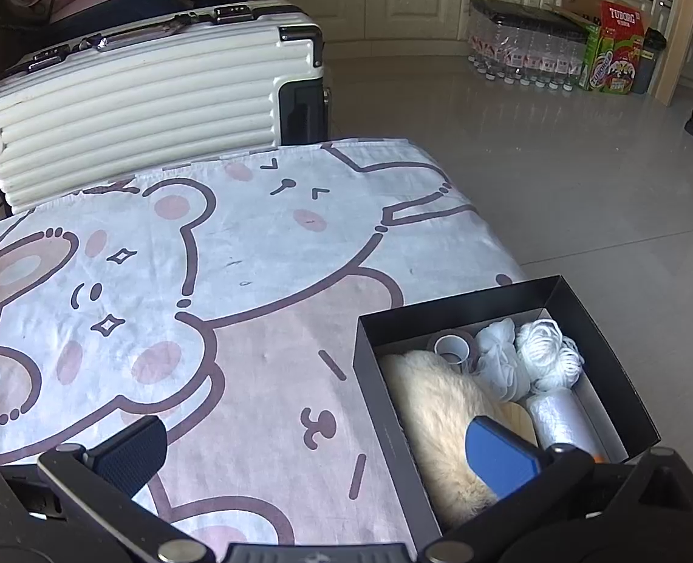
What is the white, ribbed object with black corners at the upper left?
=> It is a hard-shell suitcase.
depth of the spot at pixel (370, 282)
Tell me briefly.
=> Roughly 18.2 inches.
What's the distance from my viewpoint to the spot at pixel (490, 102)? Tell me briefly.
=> I'd say 48.5 inches.
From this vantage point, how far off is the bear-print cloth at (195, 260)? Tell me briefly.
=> The bear-print cloth at (195, 260) sits about 18.8 inches away.
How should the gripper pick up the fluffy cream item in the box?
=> Close gently around its soft body and lift it straight up so it clears the sides of the box.
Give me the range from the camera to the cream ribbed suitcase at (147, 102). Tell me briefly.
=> Its depth is about 20.4 inches.
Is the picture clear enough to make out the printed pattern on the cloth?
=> Yes, the pattern is clear.
